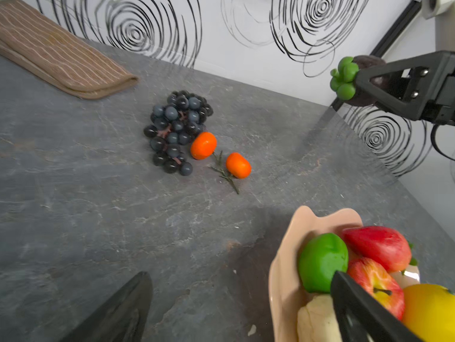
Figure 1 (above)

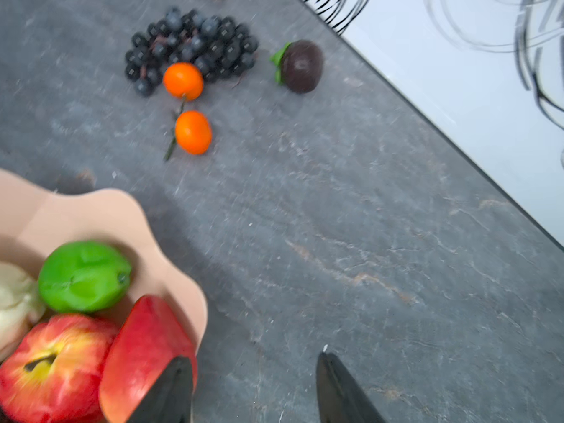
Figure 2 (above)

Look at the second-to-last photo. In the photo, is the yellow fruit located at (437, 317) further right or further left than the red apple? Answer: right
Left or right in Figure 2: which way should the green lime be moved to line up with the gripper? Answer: right
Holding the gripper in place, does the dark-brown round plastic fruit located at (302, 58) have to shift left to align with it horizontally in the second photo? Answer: yes
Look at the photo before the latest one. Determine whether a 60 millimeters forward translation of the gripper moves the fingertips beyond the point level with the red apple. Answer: no
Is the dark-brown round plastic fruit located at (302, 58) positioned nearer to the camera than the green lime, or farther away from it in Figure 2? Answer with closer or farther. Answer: farther
